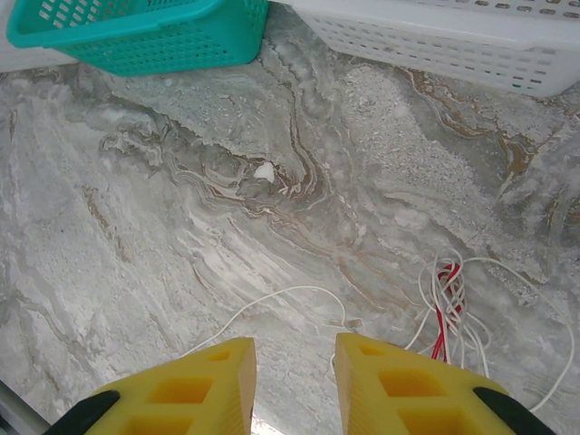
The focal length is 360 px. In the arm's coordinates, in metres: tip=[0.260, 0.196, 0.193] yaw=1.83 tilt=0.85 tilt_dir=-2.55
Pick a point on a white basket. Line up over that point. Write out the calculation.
White basket: pixel (518, 45)
Where the gripper would land: (381, 345)
Gap right in the image: about 0.093 m
Gap up in the image: about 0.136 m
Image right, in the arm's axes = (cos(yaw), sin(yaw)) = (cos(1.83), sin(1.83)) = (-0.256, 0.967)
Image up, in the arm's axes = (-sin(yaw), cos(yaw)) = (-0.967, -0.256)
Move = gap right * image right + gap up * image up = 0.093 * (-0.256, 0.967) + 0.136 * (-0.967, -0.256) = (-0.155, 0.055) m
Target = tip + move = (0.260, 0.196) + (-0.155, 0.055) = (0.105, 0.251) m
Distance to move = sqrt((-0.155)^2 + 0.055^2) = 0.164 m
Lined up before the move (within 0.02 m)? 0.164 >= 0.02, so no
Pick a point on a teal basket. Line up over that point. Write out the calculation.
Teal basket: pixel (131, 26)
Where the gripper would land: (381, 345)
Gap right in the image: about -0.154 m
Gap up in the image: about 0.240 m
Image right, in the arm's axes = (cos(yaw), sin(yaw)) = (cos(1.83), sin(1.83)) = (-0.256, 0.967)
Image up, in the arm's axes = (-sin(yaw), cos(yaw)) = (-0.967, -0.256)
Move = gap right * image right + gap up * image up = -0.154 * (-0.256, 0.967) + 0.240 * (-0.967, -0.256) = (-0.193, -0.210) m
Target = tip + move = (0.260, 0.196) + (-0.193, -0.210) = (0.067, -0.014) m
Distance to move = sqrt((-0.193)^2 + (-0.210)^2) = 0.285 m
Lined up before the move (within 0.02 m)? 0.285 >= 0.02, so no
